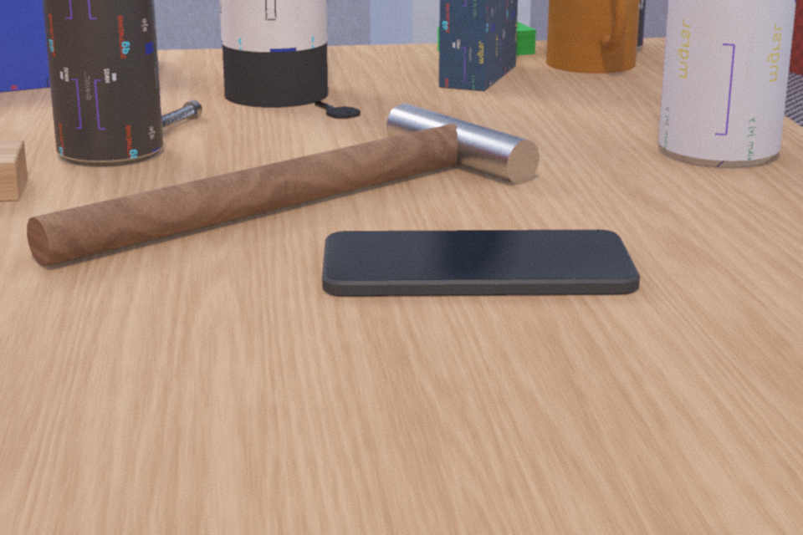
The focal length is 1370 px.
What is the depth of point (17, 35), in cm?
99.9
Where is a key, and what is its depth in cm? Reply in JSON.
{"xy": [339, 111], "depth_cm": 94.5}
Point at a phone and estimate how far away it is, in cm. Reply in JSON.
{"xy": [478, 263], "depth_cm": 65.6}
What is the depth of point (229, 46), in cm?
96.5
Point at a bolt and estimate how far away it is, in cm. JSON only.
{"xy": [182, 113], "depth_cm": 92.1}
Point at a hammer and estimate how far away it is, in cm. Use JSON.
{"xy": [283, 184], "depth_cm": 74.2}
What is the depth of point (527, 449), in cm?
50.1
